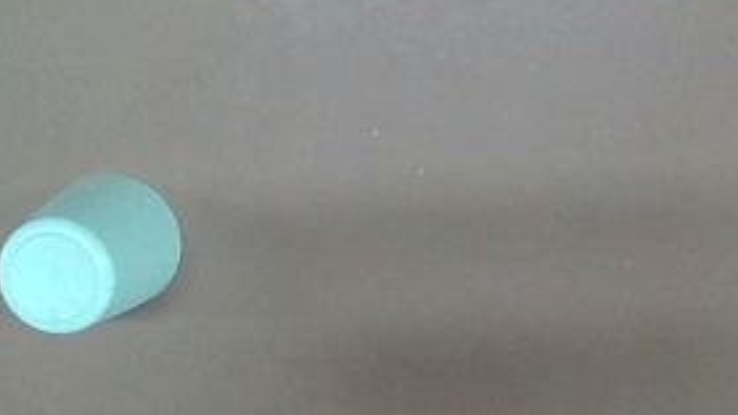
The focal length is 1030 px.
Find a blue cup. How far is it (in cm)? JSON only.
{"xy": [93, 252], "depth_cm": 47.8}
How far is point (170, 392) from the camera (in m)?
0.576
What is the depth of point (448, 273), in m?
0.562
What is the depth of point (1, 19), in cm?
54.4
